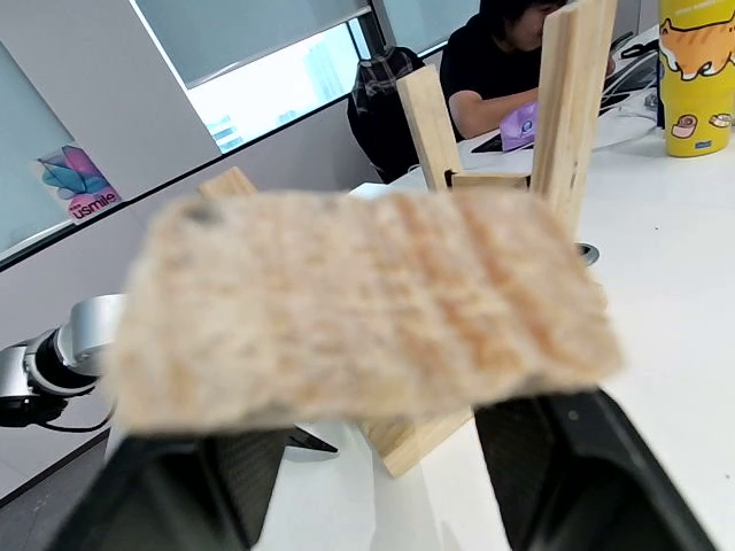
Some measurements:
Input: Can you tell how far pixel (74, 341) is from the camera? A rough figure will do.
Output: 31 cm
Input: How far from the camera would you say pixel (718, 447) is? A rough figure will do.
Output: 19 cm
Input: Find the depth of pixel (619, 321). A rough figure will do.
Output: 29 cm
